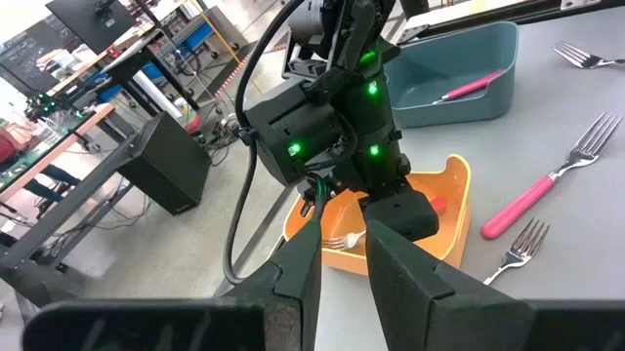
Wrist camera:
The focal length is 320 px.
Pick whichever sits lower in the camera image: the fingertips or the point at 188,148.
the fingertips

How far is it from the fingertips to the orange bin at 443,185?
12.0 inches

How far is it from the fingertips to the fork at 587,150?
15.1 inches

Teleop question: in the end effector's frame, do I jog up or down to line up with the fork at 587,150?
down

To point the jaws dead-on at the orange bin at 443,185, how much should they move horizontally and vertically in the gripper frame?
right 5.6 inches, down 3.2 inches

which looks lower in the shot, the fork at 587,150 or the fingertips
the fingertips

